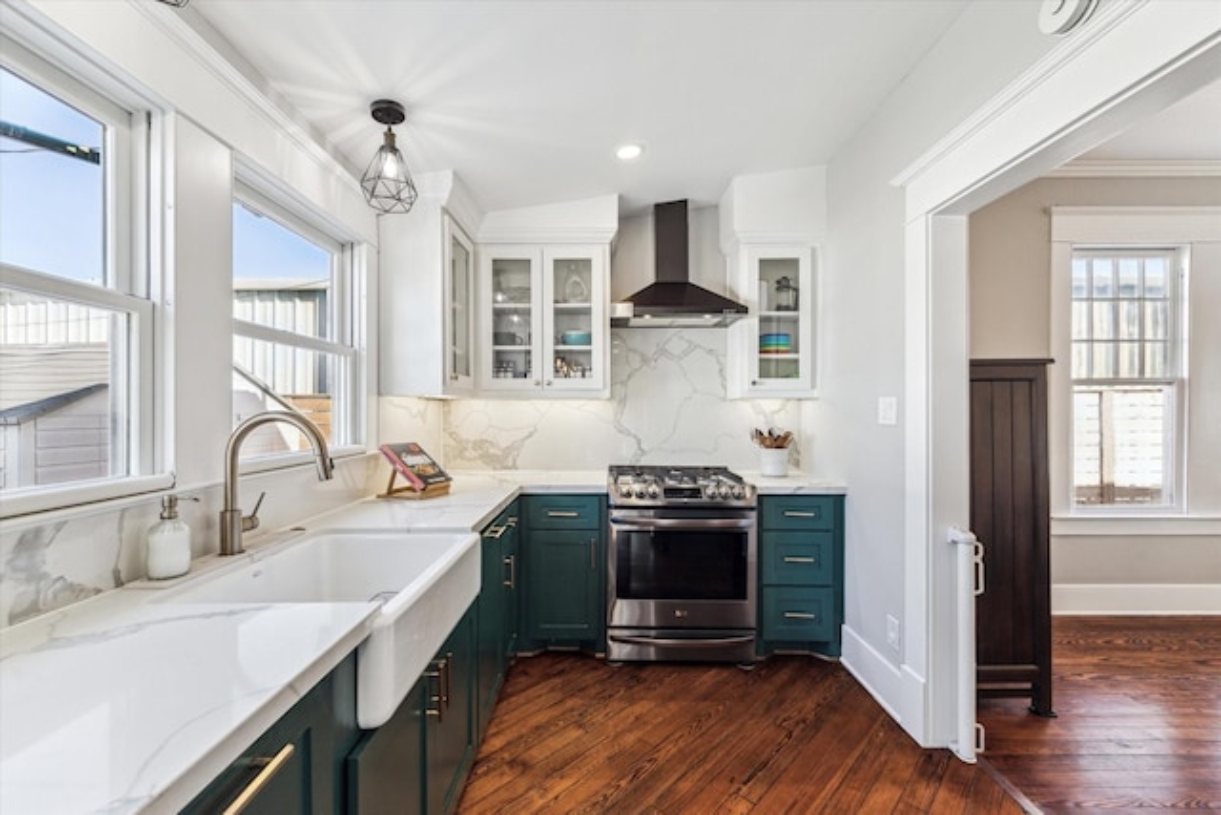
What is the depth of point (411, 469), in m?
2.40
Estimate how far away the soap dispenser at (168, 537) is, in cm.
126.1
